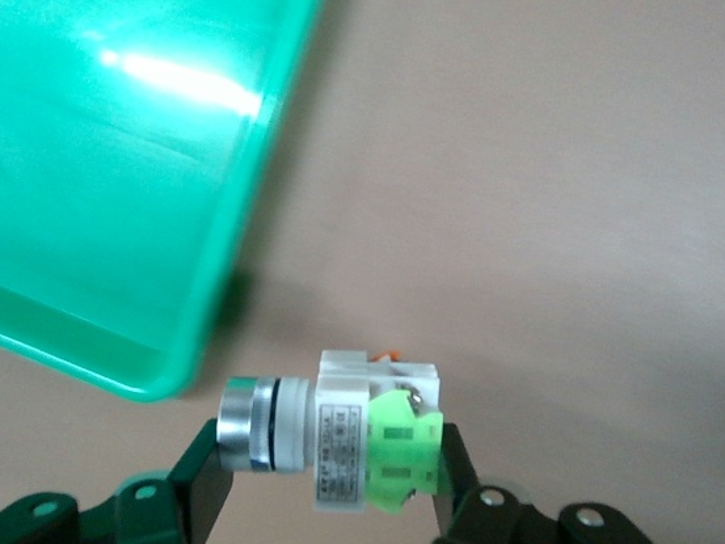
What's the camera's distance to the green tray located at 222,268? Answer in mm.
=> 242 millimeters
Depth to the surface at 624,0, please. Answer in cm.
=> 23.3 centimeters
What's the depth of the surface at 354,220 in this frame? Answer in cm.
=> 25.8 centimeters
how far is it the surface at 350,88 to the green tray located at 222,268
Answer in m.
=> 0.108 meters
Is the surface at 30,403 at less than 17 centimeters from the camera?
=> no
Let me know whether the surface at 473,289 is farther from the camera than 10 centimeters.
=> yes
